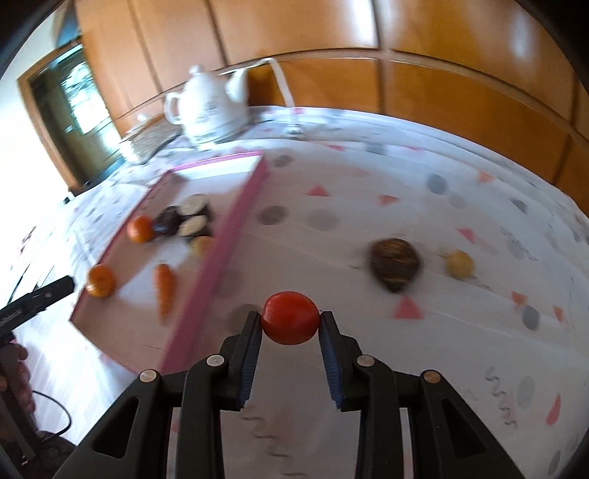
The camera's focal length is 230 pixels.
How far apart are the point at x=106, y=202 and the point at x=315, y=288 in real space, point to point? No need to be exact. -> 570 millimeters
Point to the tray. -> x=243, y=206
Point to a dark brown fruit, then give the depth in mm. -> x=395, y=264, 162 millimeters
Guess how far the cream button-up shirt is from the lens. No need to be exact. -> This photo doesn't show any cream button-up shirt.
Find a red tomato. Give the pixel, then the depth in mm. -> x=290, y=323, 108 millimeters
